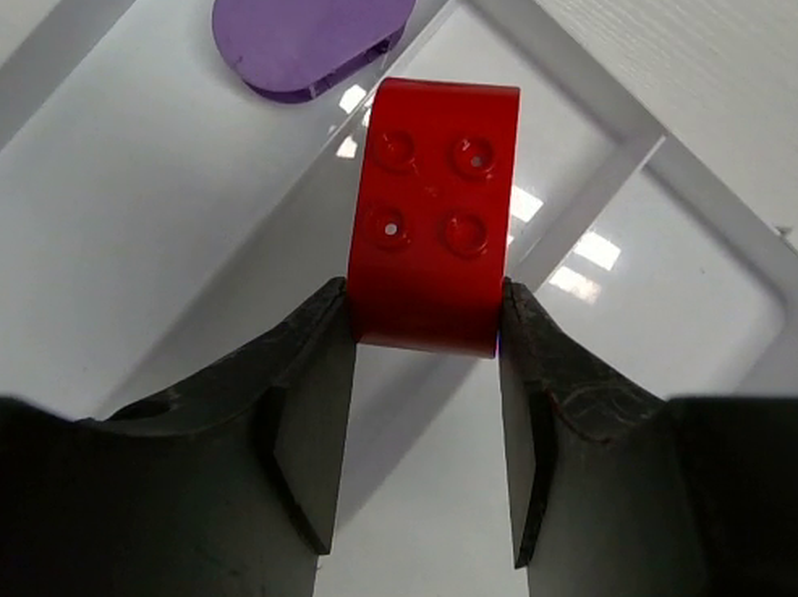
<question>Need the left-right offset of the purple lego wrt the fingertips.</question>
<answer>0.036 m to the left.</answer>
<question>How far should you strafe to line up with the white tray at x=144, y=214?</question>
<answer>0.097 m to the left.</answer>
<question>For this image, determine the depth of the white tray.</question>
<answer>0.210 m.</answer>
<question>Project the fingertip-to-purple lego vector onto the approach axis: how long is it?</question>
<answer>0.084 m.</answer>
